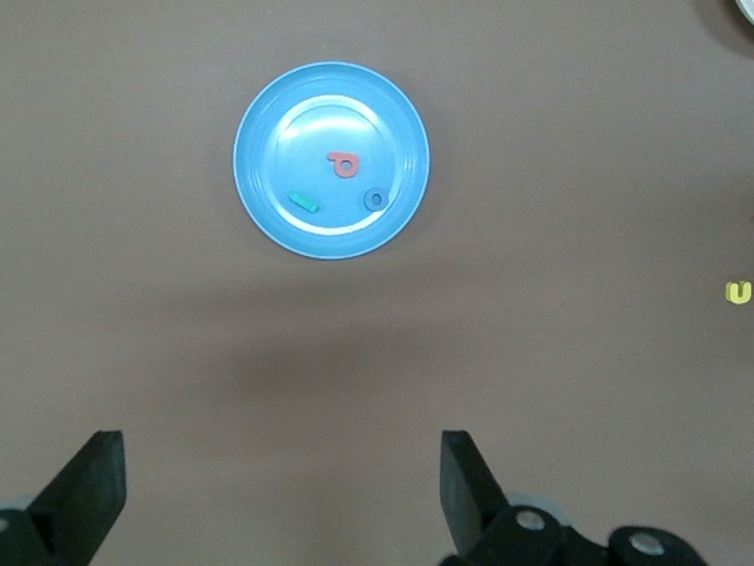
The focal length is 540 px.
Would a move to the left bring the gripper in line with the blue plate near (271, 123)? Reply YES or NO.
YES.

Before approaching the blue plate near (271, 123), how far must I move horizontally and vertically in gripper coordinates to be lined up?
1.5 inches to the left and 5.8 inches up.

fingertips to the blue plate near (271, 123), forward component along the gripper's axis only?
15.6 inches.

